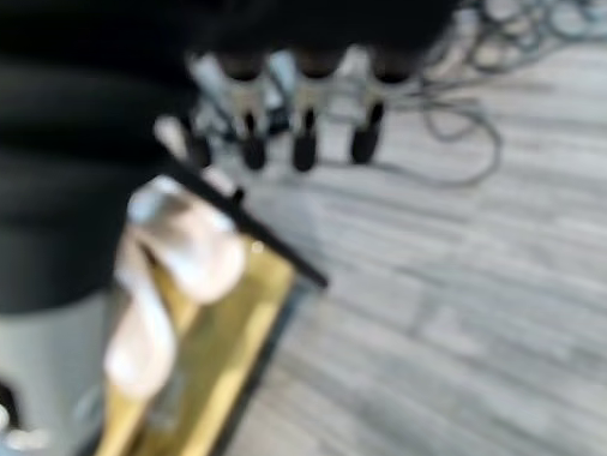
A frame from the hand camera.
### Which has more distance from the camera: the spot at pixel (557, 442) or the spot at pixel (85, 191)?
The spot at pixel (557, 442)

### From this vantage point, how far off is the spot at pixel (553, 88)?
Approximately 737 mm

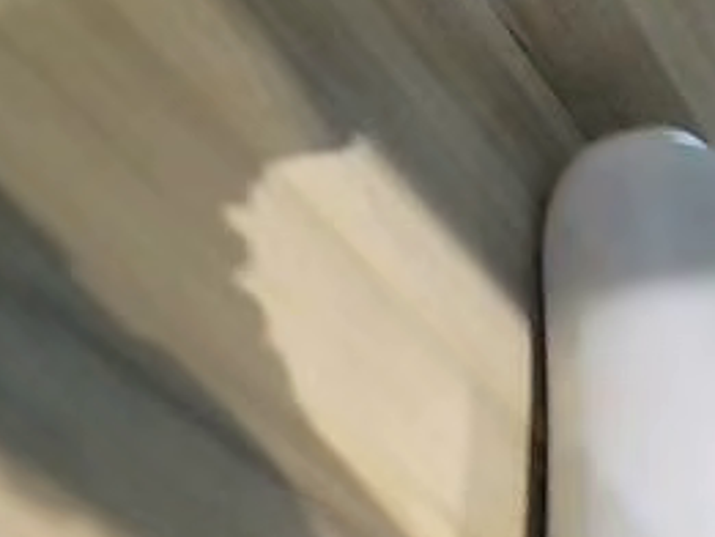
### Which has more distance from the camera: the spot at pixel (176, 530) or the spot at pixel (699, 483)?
The spot at pixel (699, 483)

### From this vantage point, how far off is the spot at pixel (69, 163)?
Approximately 137 mm

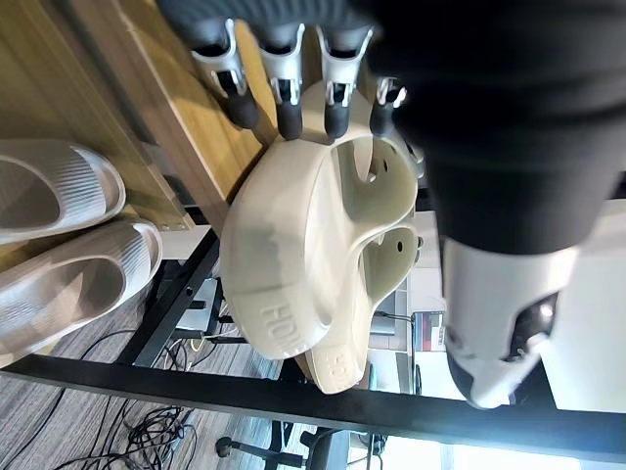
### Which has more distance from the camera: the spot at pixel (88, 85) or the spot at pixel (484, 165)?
The spot at pixel (88, 85)

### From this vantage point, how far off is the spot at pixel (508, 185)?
Approximately 62 mm

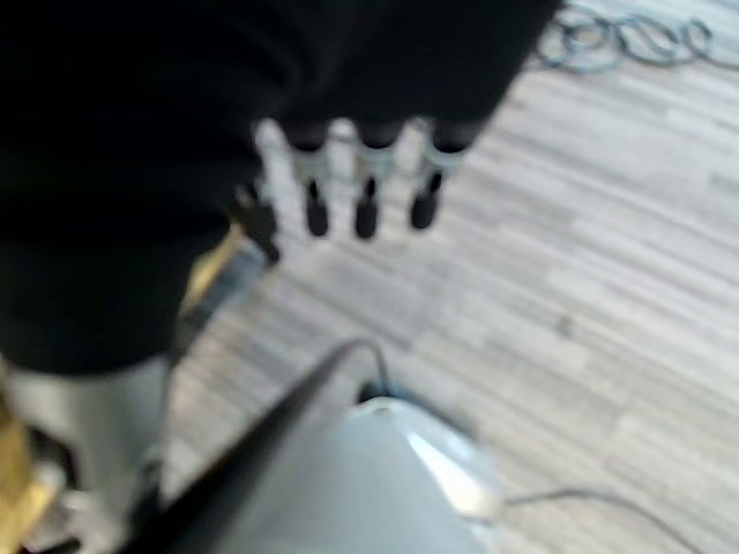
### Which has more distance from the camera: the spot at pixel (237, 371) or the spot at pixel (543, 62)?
The spot at pixel (543, 62)

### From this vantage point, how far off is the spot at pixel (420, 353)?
Approximately 589 mm

